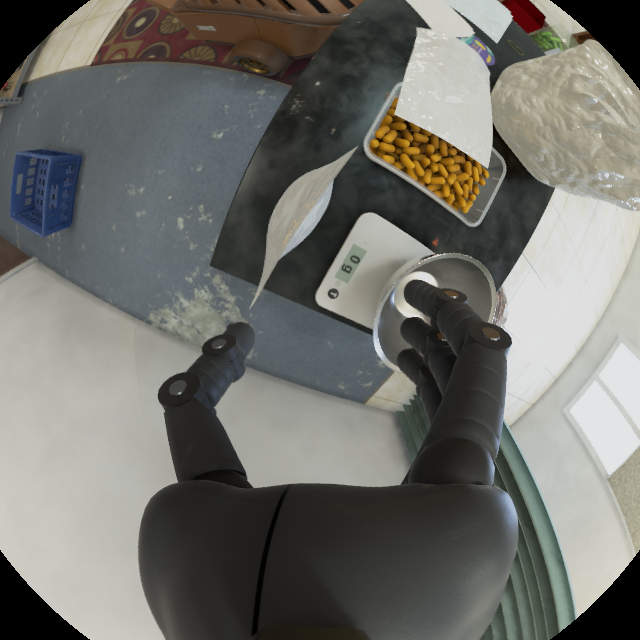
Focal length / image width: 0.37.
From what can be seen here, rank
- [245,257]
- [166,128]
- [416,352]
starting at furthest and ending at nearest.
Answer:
[166,128] > [245,257] > [416,352]

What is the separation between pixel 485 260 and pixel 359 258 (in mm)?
257

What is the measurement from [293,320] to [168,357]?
48.8 cm

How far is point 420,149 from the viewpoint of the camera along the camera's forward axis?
9.92 inches

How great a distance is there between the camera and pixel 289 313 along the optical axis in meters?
0.80

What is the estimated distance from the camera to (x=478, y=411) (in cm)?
4.2

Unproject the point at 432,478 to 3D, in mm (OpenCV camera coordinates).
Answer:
(21, 29, 34)

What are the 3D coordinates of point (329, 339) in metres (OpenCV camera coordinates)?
(0.035, 0.071, 0.862)

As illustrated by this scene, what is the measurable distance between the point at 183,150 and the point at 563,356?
2.38 meters

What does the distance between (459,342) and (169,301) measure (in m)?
0.91

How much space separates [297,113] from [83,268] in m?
1.06

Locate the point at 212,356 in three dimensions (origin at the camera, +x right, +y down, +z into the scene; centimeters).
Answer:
(-5.1, 1.7, 10.5)

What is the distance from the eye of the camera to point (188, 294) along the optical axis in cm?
74.2

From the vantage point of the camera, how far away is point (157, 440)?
0.50 metres

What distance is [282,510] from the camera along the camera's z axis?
0.03 meters

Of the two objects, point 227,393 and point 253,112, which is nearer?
point 253,112

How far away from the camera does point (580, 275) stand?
0.73m

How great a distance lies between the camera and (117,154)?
1.468ft

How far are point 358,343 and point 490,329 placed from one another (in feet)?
2.69

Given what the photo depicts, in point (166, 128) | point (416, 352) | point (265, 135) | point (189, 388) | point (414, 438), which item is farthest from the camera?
point (414, 438)

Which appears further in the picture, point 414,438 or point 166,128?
point 414,438

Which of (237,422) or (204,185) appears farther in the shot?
(237,422)

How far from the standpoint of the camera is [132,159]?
1.550 feet
